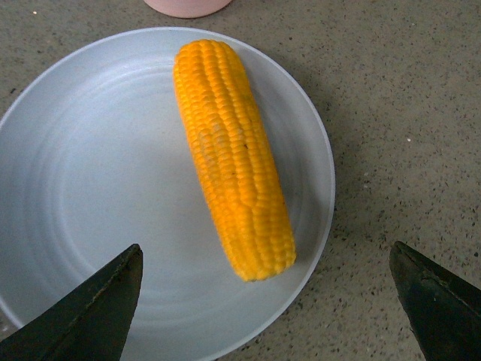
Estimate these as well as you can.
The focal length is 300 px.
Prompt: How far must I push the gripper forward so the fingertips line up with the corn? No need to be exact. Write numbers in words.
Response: eight centimetres

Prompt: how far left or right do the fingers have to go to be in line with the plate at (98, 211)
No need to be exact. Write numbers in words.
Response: eleven centimetres to the left

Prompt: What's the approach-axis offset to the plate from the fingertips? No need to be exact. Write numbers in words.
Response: nine centimetres

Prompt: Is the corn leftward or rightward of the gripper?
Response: left

